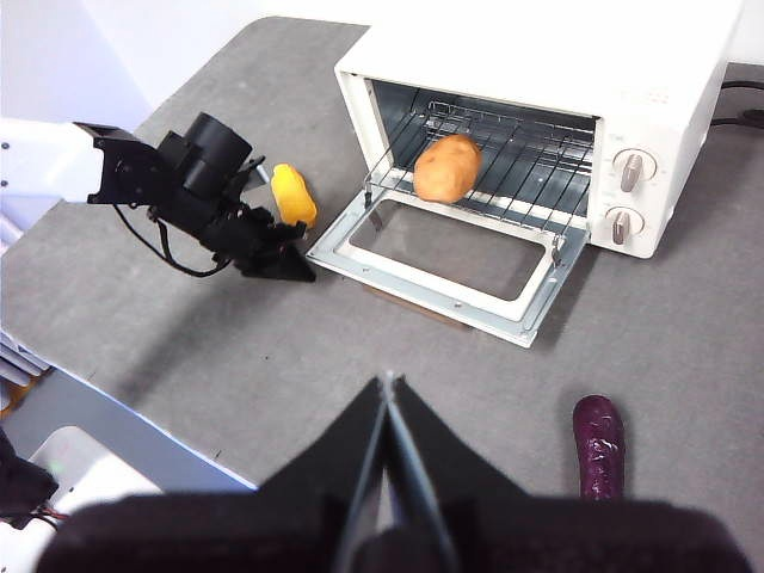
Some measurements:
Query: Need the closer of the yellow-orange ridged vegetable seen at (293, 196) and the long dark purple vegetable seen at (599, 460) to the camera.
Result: long dark purple vegetable
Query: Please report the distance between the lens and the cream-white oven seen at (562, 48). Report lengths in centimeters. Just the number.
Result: 53.1
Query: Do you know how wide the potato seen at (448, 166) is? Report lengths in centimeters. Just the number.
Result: 7.5
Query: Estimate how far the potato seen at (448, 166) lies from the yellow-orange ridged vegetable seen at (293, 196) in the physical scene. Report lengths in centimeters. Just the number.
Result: 24.5
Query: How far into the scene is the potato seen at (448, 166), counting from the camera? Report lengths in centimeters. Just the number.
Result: 58.5
